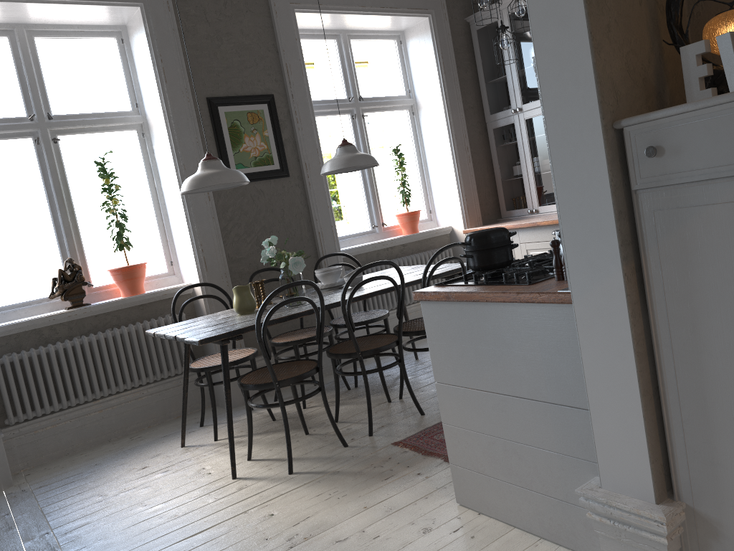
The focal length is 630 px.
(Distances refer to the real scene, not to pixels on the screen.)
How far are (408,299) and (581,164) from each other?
400 centimetres

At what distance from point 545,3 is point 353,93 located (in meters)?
4.14

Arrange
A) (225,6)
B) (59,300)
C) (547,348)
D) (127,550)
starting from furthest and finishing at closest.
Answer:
(225,6) → (59,300) → (127,550) → (547,348)

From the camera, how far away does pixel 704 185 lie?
4.74 feet

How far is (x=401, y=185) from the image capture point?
19.1 feet

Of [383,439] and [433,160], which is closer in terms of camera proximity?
[383,439]

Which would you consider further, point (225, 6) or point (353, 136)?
point (353, 136)

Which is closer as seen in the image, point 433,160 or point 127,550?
point 127,550

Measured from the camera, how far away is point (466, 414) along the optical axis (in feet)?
7.58

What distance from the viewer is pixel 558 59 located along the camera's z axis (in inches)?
64.1

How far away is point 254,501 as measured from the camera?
2855 mm

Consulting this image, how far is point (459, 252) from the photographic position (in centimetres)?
597

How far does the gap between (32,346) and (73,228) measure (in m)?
0.83

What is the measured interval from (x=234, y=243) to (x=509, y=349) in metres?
2.94

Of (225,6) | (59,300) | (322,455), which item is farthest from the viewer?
(225,6)

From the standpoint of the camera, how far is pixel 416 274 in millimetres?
4080

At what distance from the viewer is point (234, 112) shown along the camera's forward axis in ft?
14.9

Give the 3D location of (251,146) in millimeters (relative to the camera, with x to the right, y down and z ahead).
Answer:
(-1041, -936, 4616)

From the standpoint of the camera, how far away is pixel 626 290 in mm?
1613

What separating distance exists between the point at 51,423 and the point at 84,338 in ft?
1.85

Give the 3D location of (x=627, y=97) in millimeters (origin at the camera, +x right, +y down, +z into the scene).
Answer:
(597, -454, 1626)

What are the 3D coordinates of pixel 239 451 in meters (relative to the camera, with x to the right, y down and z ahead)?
(-0.87, 0.98, 3.54)

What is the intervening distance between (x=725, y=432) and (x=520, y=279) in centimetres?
85
